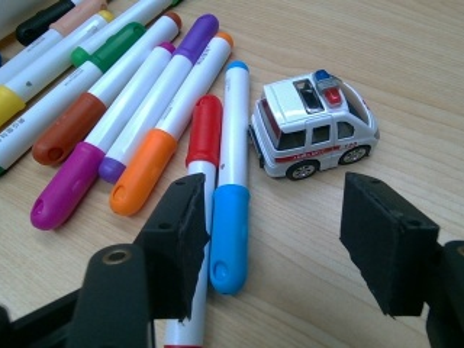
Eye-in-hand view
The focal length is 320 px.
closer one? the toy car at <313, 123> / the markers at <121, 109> The toy car.
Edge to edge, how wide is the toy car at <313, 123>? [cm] About 6 centimeters.
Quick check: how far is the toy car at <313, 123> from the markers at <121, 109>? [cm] About 11 centimeters.
